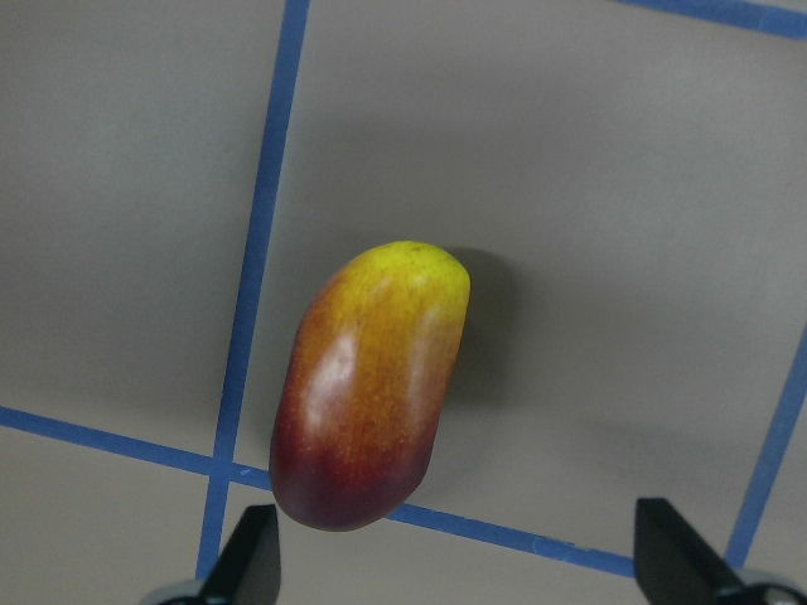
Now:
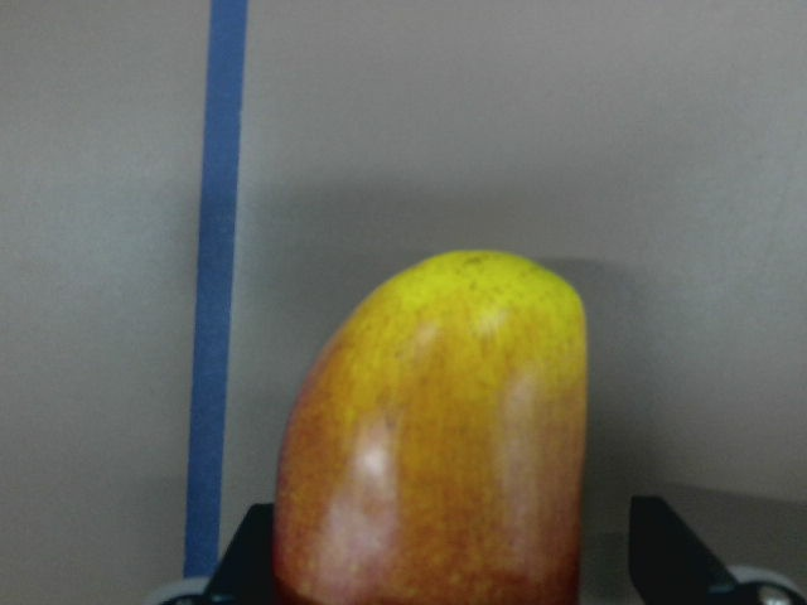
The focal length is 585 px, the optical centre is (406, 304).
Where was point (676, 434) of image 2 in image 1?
[523, 358]
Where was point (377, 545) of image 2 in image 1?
[343, 377]
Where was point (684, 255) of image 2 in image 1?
[542, 255]
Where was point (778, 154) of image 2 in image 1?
[604, 203]
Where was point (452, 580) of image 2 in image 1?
[375, 398]
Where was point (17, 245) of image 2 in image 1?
[131, 188]
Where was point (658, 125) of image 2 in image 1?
[539, 175]
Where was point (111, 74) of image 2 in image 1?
[206, 87]
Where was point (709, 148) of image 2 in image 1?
[566, 194]
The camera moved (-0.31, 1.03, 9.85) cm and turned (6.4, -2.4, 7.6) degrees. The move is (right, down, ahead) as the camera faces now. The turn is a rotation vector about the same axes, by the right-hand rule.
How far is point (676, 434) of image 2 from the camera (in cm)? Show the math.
In image 1: (523, 358)
Lens distortion: small
With the camera's turn undone = (523, 358) rotated by (-6.4, 2.4, -7.6) degrees = (561, 407)
Disparity in x = 561 − 676 = -115 px
Pixels from centre = 561 − 406 = 155 px
Depth = (focal length × move right − pixels from centre × move ahead) / disparity = (585 × (-0.31) − 155 × 9.85) / (-115) = (-181.35 − 1526.75) / (-115) = -1708.1 / (-115) = 14.9 cm
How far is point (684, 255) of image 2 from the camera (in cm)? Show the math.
In image 1: (542, 255)
Lens distortion: small
With the camera's turn undone = (542, 255) rotated by (-6.4, 2.4, -7.6) degrees = (564, 301)
Disparity in x = 564 − 684 = -120 px
Pixels from centre = 564 − 406 = 158 px
Depth = (focal length × move right − pixels from centre × move ahead) / disparity = (585 × (-0.31) − 158 × 9.85) / (-120) = (-181.35 − 1556.3) / (-120) = -1737.65 / (-120) = 14.5 cm
